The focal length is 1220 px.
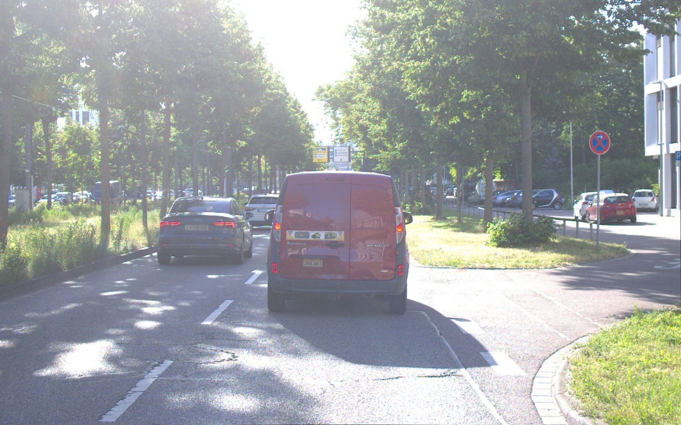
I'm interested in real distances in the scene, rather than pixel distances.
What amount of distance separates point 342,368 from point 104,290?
815cm

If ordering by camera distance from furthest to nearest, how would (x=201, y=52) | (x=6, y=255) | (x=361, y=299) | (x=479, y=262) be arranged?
(x=201, y=52), (x=479, y=262), (x=6, y=255), (x=361, y=299)

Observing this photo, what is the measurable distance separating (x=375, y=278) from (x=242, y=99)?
3562cm

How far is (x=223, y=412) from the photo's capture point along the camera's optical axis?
27.7 feet

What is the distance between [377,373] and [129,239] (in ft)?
53.7

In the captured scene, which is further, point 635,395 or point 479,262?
point 479,262

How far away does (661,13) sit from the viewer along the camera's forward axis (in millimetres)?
29970

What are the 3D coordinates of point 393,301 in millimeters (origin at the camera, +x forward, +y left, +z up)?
(14665, -662, -1116)

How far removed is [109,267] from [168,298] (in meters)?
6.80

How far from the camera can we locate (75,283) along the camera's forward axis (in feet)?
62.9

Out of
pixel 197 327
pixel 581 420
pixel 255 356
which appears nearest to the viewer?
pixel 581 420

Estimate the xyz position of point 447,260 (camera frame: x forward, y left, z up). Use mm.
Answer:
(24618, -2222, -1062)

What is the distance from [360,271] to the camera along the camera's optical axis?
14146mm

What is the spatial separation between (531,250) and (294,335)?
16298 mm

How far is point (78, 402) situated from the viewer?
867 centimetres

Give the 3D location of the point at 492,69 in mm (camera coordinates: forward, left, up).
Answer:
(32788, -4165, 3717)

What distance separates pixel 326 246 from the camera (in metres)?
14.2

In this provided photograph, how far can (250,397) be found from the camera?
29.4 feet

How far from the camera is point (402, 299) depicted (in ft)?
48.4

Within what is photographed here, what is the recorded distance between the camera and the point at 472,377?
33.7 feet

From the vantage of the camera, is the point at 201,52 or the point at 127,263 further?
the point at 201,52

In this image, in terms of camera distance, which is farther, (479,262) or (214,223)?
(479,262)

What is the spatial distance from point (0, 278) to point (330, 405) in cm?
930
